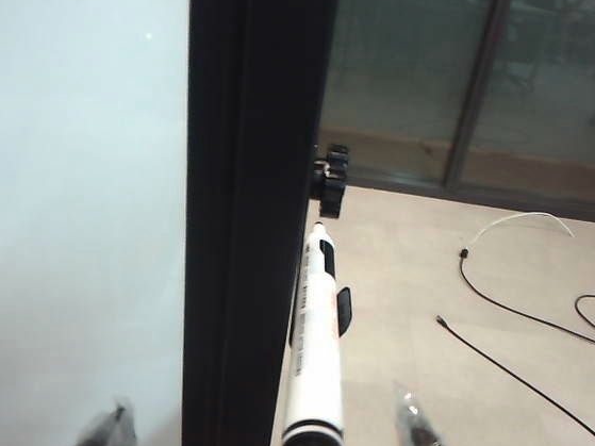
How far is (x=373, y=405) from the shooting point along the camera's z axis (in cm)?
119.3

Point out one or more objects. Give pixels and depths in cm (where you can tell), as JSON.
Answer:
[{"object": "pen", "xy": [315, 362], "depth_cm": 13.7}, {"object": "whiteboard", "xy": [72, 209]}]

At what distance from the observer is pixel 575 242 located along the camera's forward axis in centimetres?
216.7

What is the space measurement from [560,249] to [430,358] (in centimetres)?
107.8

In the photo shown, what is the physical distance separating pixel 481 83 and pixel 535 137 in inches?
15.02

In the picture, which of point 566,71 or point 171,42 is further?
point 566,71

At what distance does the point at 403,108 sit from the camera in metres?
2.061

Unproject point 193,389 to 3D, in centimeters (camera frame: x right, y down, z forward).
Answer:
(-3.9, 6.3, 18.5)

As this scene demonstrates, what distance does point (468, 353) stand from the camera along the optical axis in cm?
140.4

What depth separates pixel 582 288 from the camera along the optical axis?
1828 mm

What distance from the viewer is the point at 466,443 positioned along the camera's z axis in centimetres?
113.2

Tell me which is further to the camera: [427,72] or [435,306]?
[427,72]

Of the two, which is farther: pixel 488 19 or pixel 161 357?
pixel 488 19

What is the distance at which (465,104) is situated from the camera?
203.8 cm

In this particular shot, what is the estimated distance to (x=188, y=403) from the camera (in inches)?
7.46

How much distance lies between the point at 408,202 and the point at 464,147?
0.347m

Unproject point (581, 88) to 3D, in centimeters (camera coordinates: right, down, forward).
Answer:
(119.5, -56.4, 201.7)

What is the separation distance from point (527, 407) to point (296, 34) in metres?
1.402
